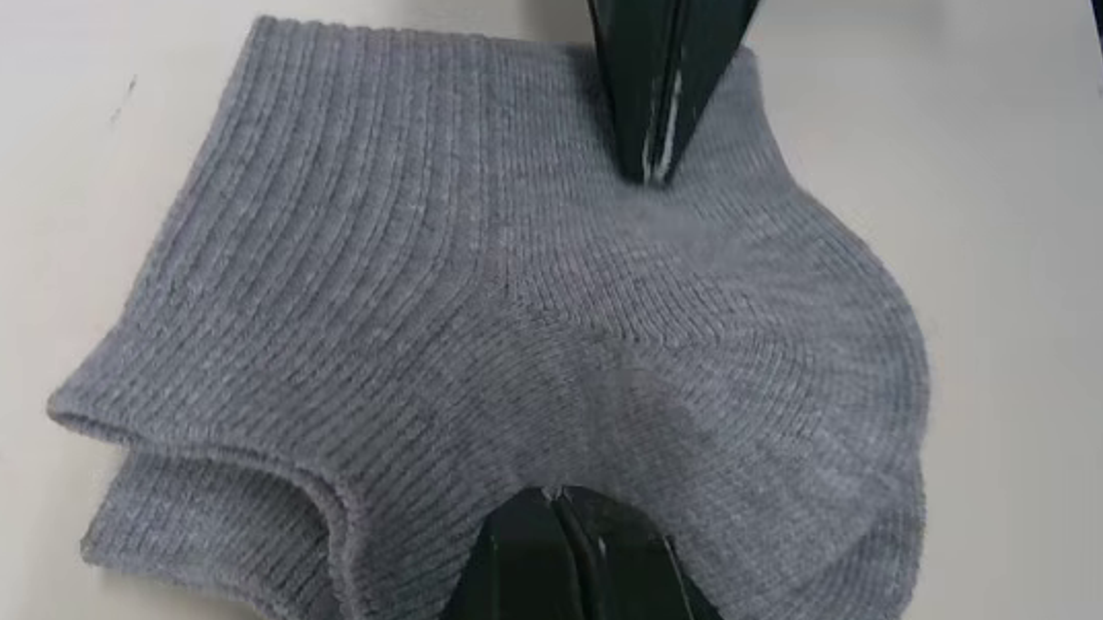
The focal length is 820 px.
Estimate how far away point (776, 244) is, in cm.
11.6
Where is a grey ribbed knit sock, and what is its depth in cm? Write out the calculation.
Position in the image: (408, 312)
Edges: (68, 382), (917, 443)
Apparent size = √((917 − 68)² + (443 − 382)²) = 851 px
Physical size ≈ 10.8 cm
Depth = focal length × physical size / apparent size = 820 × 10.8 / 851 = 10.4 cm
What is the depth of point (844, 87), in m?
0.136
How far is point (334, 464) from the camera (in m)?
0.094
